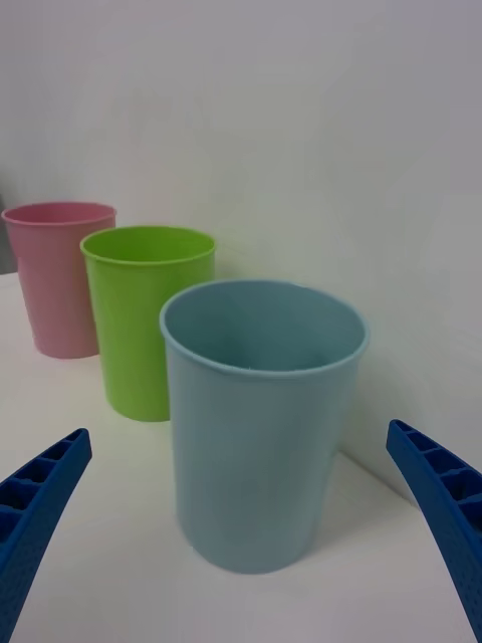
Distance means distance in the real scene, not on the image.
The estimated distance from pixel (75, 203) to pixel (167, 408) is thirty-nine centimetres.
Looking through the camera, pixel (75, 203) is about sixty-six centimetres away.
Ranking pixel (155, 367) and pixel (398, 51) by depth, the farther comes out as pixel (155, 367).
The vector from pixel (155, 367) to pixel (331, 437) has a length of twenty-five centimetres.
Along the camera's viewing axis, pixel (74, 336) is sixty-two centimetres out.
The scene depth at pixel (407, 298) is thirty-seven centimetres.
